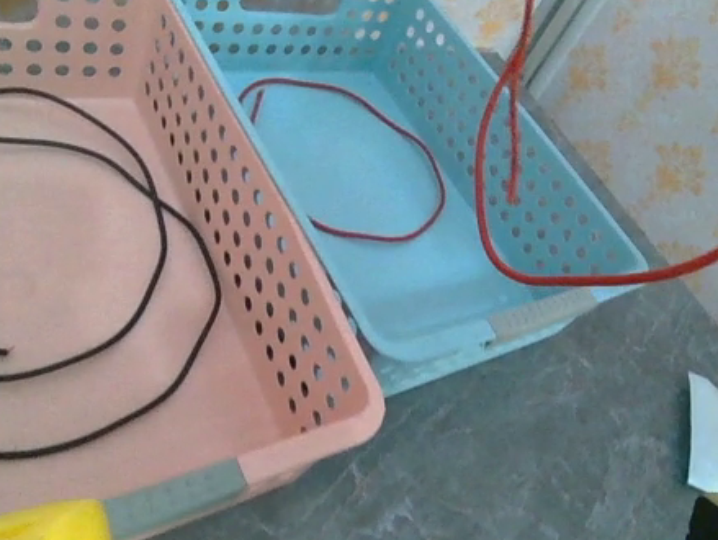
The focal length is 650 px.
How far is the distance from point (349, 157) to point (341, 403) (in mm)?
237

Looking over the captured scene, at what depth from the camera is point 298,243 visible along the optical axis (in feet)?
0.94

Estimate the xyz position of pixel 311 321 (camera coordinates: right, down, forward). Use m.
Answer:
(-0.020, 0.023, 0.283)

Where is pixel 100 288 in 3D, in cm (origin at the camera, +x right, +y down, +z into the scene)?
(-12.9, 1.0, 32.7)

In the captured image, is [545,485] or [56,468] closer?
[56,468]

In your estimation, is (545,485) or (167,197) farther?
(167,197)

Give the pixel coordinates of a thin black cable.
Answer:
(164, 257)

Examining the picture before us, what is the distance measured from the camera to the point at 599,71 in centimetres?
64.2

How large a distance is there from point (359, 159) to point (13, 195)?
0.22 metres

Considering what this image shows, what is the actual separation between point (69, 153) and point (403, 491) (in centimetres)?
26.3

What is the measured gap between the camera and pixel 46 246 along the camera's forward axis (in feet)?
1.08

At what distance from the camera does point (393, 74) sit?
0.53 m

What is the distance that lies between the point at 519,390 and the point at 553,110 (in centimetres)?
40.5

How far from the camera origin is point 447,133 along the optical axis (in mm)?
489

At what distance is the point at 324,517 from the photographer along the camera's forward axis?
299mm

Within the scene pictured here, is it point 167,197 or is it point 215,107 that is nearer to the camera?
point 215,107

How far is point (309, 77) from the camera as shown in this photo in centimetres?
50.5

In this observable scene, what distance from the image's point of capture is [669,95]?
58.8 centimetres
